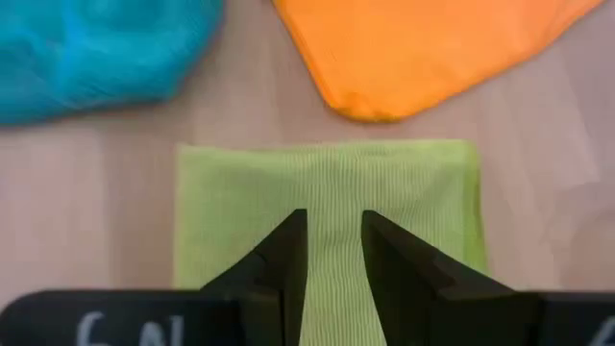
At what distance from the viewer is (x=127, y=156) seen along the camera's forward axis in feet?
0.532

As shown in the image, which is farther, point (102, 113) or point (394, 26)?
point (394, 26)

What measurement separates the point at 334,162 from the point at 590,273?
16.4 centimetres

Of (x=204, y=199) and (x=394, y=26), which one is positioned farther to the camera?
(x=394, y=26)

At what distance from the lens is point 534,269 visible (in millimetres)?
177

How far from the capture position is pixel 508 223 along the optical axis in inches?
7.08

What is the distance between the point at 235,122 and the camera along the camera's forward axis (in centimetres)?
17.2

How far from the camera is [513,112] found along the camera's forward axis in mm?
193

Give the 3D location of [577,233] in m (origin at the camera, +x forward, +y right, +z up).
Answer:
(0.184, 0.161, -0.035)

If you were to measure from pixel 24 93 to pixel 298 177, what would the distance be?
137mm

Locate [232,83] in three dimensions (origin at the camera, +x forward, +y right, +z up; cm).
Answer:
(17.5, -4.1, 5.1)

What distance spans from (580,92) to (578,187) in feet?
0.208

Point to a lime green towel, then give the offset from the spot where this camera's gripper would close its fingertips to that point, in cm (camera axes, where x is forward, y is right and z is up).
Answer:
[327,183], offset (5.6, 0.0, 1.3)

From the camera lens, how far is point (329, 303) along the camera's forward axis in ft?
0.510

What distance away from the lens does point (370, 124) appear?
181 mm

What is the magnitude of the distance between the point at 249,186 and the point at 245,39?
0.086m

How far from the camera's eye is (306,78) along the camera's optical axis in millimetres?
181
